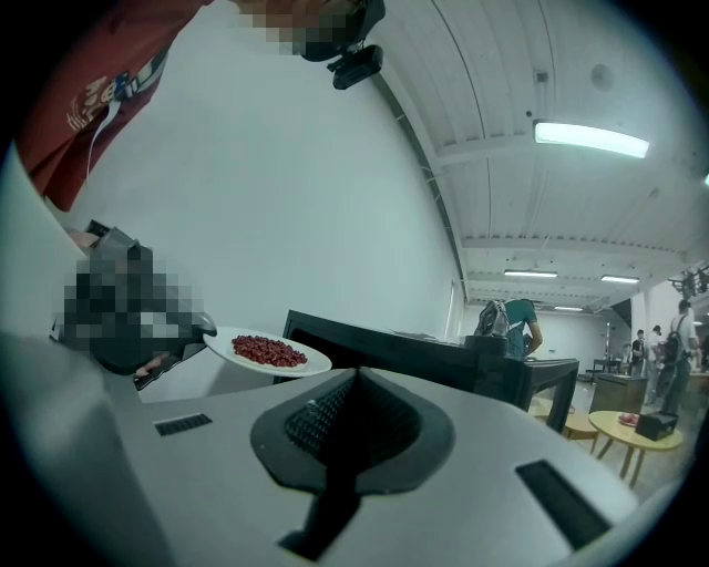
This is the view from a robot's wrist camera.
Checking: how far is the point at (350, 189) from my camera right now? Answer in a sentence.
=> The point at (350, 189) sits 75.3 cm from the camera.
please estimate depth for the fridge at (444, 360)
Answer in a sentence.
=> From where the picture was taken, the fridge at (444, 360) is about 14.7 cm away.
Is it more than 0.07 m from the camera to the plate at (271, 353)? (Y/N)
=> Y
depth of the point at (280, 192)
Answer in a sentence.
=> The point at (280, 192) is at a depth of 48.6 cm.
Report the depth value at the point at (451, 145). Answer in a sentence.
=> Seen from the camera, the point at (451, 145) lies at a depth of 135.3 cm.
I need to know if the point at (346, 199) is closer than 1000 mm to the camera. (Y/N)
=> Y
